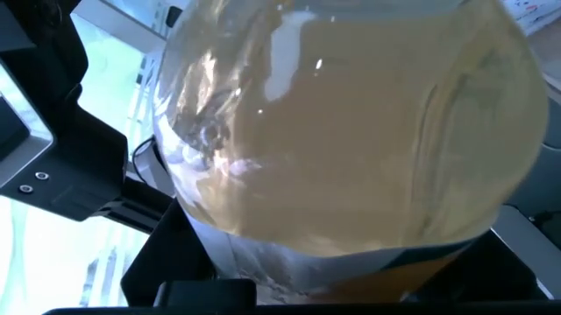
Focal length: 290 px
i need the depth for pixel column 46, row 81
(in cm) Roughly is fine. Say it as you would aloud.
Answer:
seventeen centimetres
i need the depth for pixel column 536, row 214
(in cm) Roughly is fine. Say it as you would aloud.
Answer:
ninety-seven centimetres
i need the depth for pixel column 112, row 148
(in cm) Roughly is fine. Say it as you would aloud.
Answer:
twenty-two centimetres
